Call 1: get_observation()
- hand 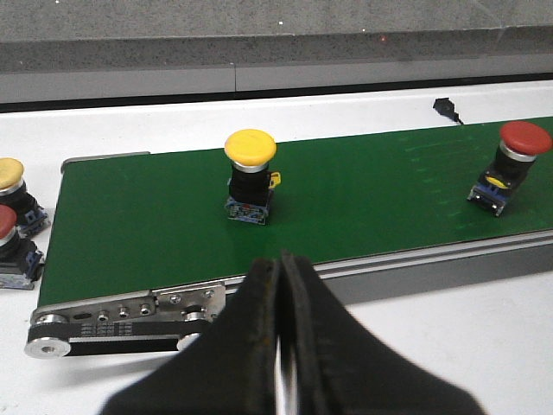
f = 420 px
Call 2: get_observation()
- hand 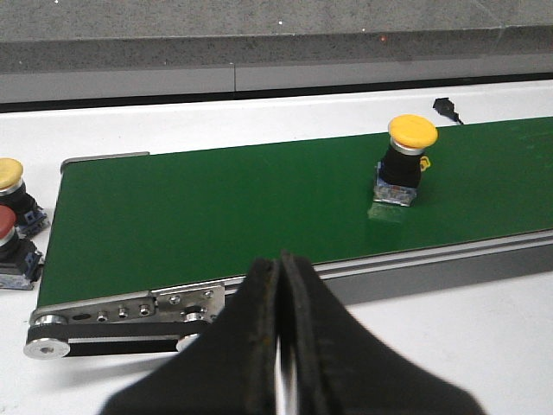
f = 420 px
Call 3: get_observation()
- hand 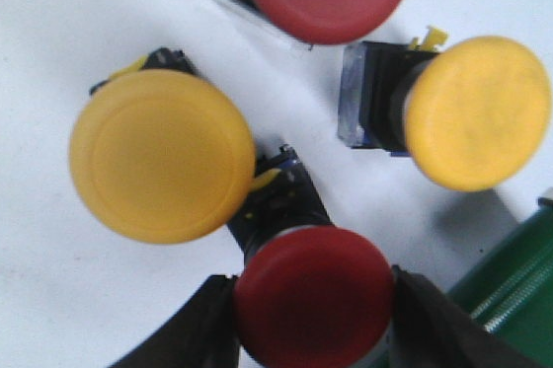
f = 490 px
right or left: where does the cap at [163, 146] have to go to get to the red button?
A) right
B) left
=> A
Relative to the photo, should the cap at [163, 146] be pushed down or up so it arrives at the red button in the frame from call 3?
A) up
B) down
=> B
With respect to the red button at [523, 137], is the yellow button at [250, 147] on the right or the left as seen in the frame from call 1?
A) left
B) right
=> A
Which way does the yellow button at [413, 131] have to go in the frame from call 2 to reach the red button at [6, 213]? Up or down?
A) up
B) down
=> B
